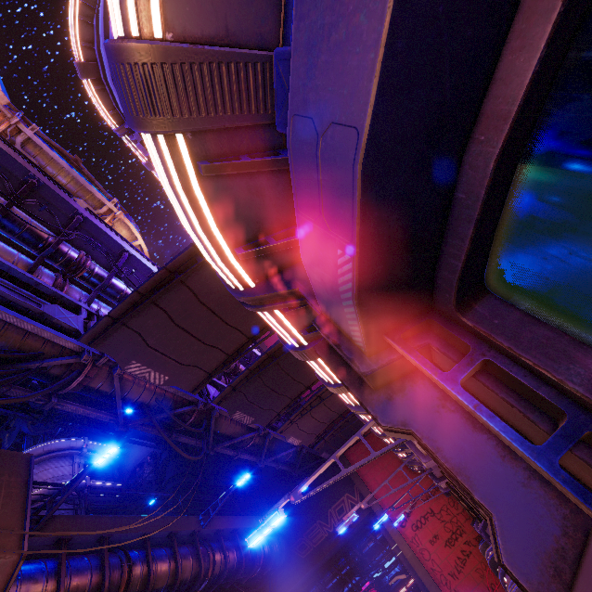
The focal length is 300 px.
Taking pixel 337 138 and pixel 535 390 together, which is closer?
pixel 337 138

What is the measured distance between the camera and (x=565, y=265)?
4.89ft

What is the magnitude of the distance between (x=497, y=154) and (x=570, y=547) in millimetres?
2212

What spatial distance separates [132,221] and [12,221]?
8.10m

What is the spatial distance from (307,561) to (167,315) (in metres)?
21.3

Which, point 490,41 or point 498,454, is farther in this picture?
point 498,454

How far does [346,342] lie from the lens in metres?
2.57

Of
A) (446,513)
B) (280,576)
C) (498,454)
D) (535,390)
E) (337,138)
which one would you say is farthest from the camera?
(280,576)

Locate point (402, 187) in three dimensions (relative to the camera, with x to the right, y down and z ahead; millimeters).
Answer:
(525, -535, 1470)

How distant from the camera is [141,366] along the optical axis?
8045 mm

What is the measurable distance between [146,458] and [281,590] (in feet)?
65.2

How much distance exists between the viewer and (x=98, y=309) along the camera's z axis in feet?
34.3

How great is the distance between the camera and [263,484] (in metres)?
24.1

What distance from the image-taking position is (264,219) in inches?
117

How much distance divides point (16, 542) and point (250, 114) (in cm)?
1071

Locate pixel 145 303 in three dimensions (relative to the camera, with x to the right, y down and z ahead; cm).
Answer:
(-351, 18, 691)

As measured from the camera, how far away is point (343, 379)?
2.77 metres

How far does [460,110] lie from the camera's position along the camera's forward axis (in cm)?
132

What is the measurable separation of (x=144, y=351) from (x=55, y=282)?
5027 mm

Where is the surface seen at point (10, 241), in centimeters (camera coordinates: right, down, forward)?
(-949, -180, 987)

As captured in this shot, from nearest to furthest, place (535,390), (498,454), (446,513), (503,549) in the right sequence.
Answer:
(535,390) < (503,549) < (498,454) < (446,513)

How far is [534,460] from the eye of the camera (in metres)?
1.52

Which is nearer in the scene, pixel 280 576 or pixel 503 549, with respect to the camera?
pixel 503 549
